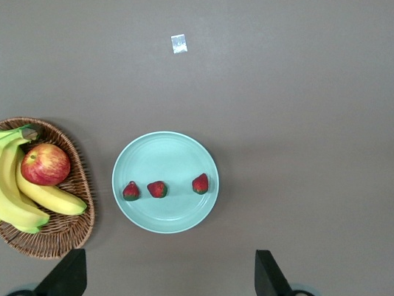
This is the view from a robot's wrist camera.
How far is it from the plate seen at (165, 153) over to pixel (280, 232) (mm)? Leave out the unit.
277
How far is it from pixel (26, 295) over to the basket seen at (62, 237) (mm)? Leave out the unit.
518
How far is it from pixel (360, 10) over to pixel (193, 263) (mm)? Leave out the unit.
556
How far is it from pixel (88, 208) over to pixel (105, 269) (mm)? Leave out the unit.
151
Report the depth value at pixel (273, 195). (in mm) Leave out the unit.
555
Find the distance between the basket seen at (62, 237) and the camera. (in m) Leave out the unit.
0.563
